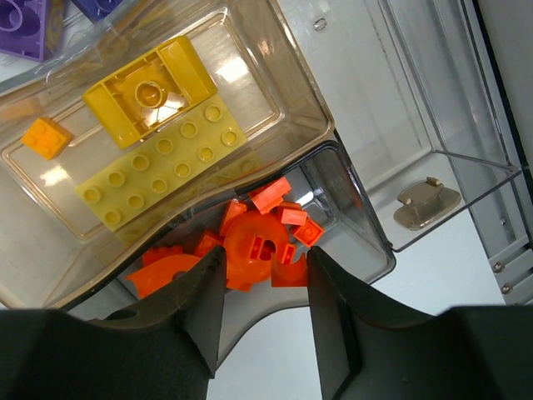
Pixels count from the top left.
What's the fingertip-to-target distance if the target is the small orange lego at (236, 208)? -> That's about 5.7 cm.
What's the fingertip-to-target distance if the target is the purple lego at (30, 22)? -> That's about 14.4 cm.
